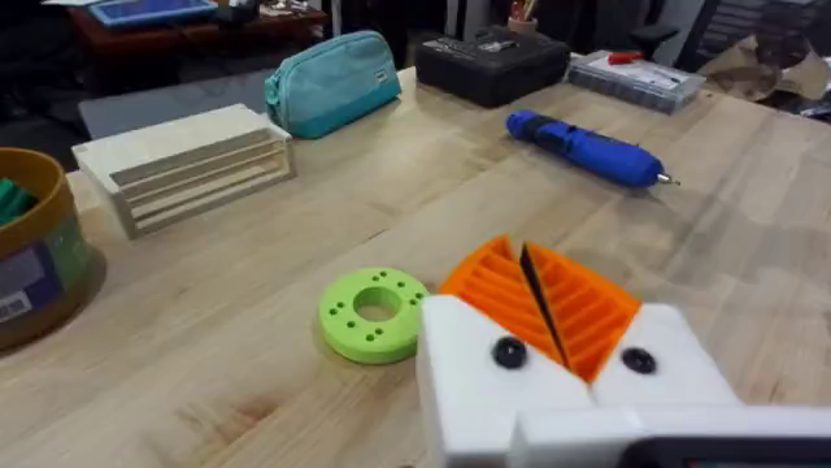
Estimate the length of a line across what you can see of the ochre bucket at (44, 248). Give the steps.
Actual span ≈ 13.4 cm
Edge pixels: (46, 156), (46, 332)
Apparent span = 332 - 156 = 176 px
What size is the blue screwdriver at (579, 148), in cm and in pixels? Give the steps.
Actual span ≈ 22.0 cm
Edge pixels: (506, 124), (676, 181)
Apparent span = √((676 - 506)² + (181 - 124)²) = 179 px
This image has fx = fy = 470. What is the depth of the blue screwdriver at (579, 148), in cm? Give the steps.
Depth = focal length × actual span / apparent span = 470 × 22.0 / 179 = 57.8 cm
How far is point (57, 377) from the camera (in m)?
0.32
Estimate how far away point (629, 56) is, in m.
0.84
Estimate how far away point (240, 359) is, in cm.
34.3
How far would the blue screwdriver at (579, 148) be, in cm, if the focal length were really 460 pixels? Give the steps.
Depth = focal length × actual span / apparent span = 460 × 22.0 / 179 = 56.5 cm
